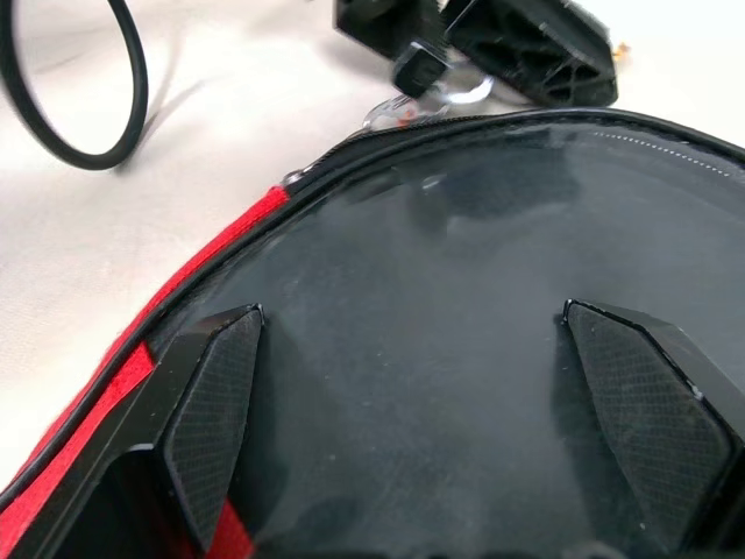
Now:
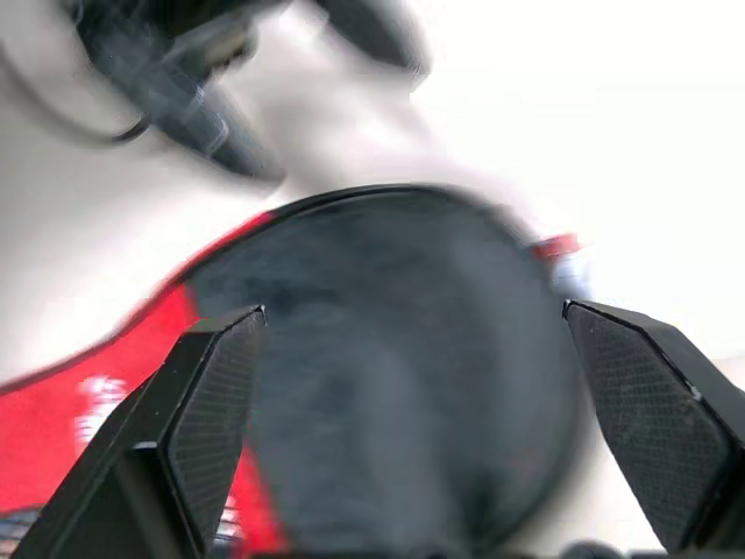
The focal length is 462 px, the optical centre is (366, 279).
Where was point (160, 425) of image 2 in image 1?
on the gripper
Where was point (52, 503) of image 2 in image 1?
on the gripper
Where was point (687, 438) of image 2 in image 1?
on the gripper
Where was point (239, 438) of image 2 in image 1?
on the gripper
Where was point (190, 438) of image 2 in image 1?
on the gripper
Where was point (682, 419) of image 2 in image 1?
on the gripper
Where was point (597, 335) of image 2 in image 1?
on the gripper
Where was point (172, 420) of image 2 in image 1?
on the gripper
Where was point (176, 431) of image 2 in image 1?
on the gripper
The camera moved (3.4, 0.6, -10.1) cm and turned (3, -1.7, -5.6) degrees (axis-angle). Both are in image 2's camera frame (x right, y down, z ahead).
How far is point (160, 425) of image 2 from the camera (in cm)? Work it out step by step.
In image 1: it moves with the camera, so can't triangulate
Depth: about 6.2 cm
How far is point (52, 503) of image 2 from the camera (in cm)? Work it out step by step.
In image 1: it moves with the camera, so can't triangulate
Depth: about 5.5 cm
